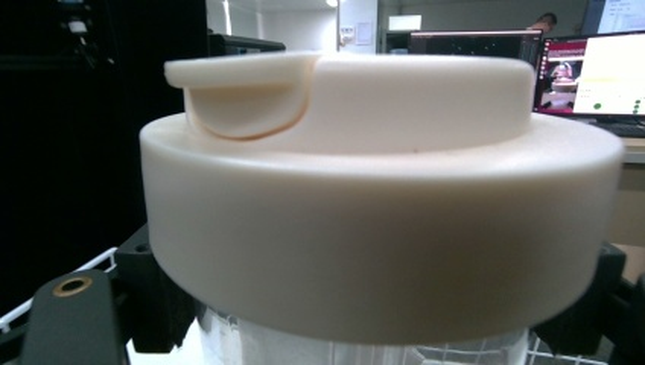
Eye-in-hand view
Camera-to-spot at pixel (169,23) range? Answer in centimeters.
Around 111.1 centimetres
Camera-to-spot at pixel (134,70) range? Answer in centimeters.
Around 109.5 centimetres
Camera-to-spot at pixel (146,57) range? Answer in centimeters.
Around 110.2 centimetres
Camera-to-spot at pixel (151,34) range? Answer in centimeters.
Around 109.4 centimetres
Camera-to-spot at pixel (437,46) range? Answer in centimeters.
Around 166.8 centimetres
